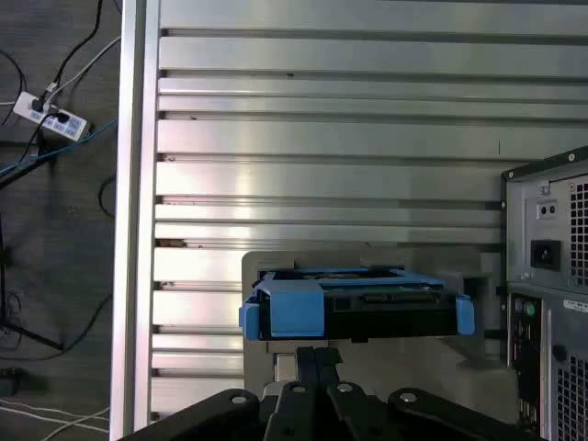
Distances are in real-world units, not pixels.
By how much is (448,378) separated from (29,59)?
1.516 m

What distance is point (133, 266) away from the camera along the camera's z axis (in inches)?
13.48

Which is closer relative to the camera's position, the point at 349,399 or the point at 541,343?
the point at 349,399

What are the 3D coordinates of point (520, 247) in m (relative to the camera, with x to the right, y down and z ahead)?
(0.205, 0.021, 0.324)

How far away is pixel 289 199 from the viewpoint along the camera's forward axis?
0.342 m

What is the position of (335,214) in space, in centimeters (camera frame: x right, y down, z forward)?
(4.1, -0.9, 34.1)

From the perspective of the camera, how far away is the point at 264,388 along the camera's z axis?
318mm

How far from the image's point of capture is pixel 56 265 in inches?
45.86

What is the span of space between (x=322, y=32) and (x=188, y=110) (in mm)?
149

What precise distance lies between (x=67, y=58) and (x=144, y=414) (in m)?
1.286

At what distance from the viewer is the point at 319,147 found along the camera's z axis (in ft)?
1.124

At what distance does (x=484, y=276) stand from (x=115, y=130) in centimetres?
120.6

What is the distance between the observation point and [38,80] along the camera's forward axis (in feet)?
3.903

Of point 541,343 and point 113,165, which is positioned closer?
point 541,343

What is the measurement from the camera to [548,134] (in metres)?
0.342

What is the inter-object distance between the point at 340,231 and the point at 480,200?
0.135 meters

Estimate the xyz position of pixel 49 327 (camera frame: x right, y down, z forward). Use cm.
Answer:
(-77.9, 33.0, 115.8)

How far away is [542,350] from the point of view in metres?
0.276

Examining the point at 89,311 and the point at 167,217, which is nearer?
the point at 167,217

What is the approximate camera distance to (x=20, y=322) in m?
1.157

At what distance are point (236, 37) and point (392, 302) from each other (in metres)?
0.293

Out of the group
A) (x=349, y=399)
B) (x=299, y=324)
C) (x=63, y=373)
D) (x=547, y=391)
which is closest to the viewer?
(x=349, y=399)

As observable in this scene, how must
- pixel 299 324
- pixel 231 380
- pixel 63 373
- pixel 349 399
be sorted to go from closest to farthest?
1. pixel 349 399
2. pixel 299 324
3. pixel 231 380
4. pixel 63 373
